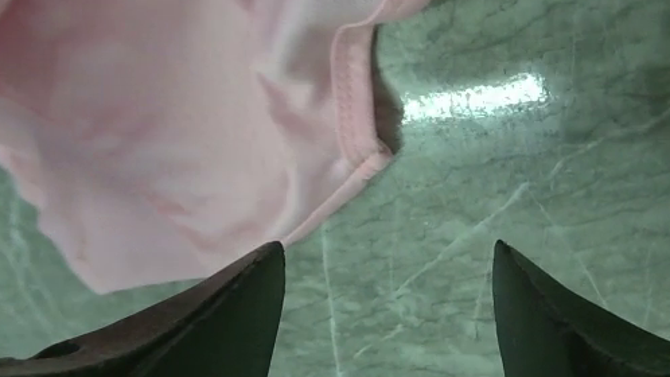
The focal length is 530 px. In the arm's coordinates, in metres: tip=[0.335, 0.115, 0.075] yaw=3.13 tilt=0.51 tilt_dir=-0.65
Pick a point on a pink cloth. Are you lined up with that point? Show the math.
Pink cloth: at (168, 23)
Spot straight below the gripper: (458, 160)
Offset right in the image: about -0.124 m
Offset up in the image: about 0.037 m
Image right, in the arm's axes = (cos(yaw), sin(yaw)) = (cos(3.13), sin(3.13)) = (-1.000, 0.012)
Image up, in the arm's axes = (-sin(yaw), cos(yaw)) = (-0.012, -1.000)
Move = offset right * image right + offset up * image up = -0.124 * (-1.000, 0.012) + 0.037 * (-0.012, -1.000) = (0.124, -0.038) m
Goal = tip + move = (0.335, 0.115) + (0.124, -0.038) = (0.459, 0.077) m
Distance to move = sqrt(0.124^2 + (-0.038)^2) = 0.130 m
Lined up (within 0.02 m)? 0.130 >= 0.02, so no
